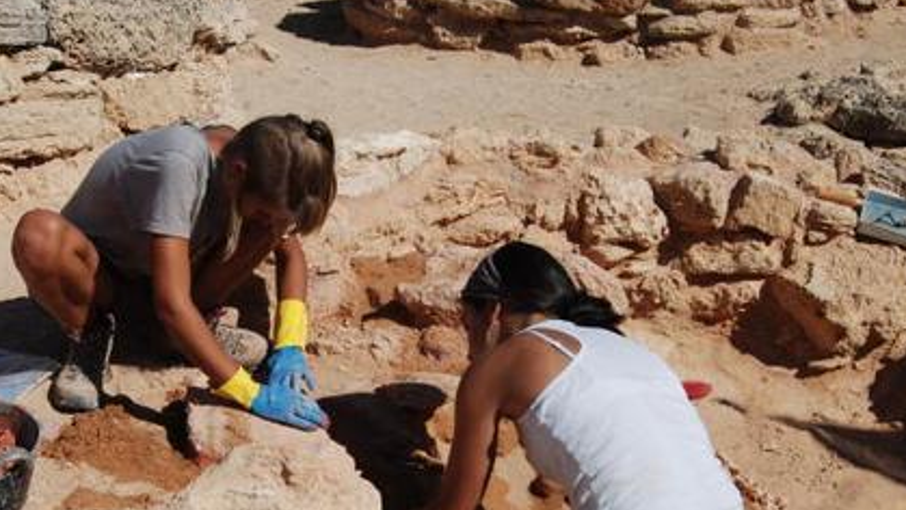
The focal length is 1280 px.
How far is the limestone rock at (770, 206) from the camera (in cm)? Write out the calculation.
Edge pixels: (731, 199), (803, 213)
True size ≈ 30.4 cm
Apparent size = √((803 − 731)² + (213 − 199)²) = 73 px
Depth = focal length × true size / apparent size = 1280 × 30.4 / 73 = 533.0 cm
